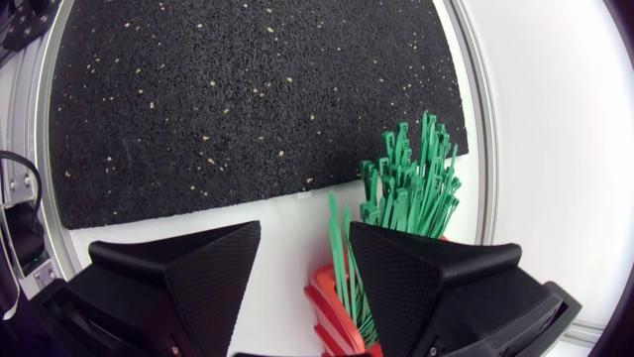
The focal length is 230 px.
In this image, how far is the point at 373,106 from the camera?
9.60 inches

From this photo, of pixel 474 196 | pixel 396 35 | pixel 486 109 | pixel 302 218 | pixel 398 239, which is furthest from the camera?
pixel 474 196

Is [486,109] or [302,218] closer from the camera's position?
[302,218]

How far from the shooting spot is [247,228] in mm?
99

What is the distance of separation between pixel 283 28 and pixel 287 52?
2.9 centimetres

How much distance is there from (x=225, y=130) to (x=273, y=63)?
0.079 metres

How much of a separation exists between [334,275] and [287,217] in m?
0.078

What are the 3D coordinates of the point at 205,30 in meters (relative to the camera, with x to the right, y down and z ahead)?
(-0.099, -0.133, 0.173)

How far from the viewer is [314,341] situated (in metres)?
0.245

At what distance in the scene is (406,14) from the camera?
268 millimetres

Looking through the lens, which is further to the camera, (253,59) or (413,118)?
(413,118)

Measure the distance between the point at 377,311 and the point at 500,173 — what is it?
1.569ft

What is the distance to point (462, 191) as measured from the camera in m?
0.347

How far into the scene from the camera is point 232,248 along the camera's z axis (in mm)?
84

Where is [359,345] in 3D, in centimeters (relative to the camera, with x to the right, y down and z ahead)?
(3.8, 13.1, 12.5)

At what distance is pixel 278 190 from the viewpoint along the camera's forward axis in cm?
20.8

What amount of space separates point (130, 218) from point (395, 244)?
0.698ft

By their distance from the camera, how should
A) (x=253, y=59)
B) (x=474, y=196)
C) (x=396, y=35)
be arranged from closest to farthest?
(x=253, y=59) → (x=396, y=35) → (x=474, y=196)

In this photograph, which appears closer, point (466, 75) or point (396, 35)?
point (396, 35)

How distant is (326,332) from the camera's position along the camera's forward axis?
0.732ft

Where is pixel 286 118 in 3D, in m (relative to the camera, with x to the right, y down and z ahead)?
(-0.020, -0.046, 0.207)

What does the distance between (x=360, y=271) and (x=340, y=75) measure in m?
0.194

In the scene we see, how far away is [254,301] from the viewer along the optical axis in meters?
0.213
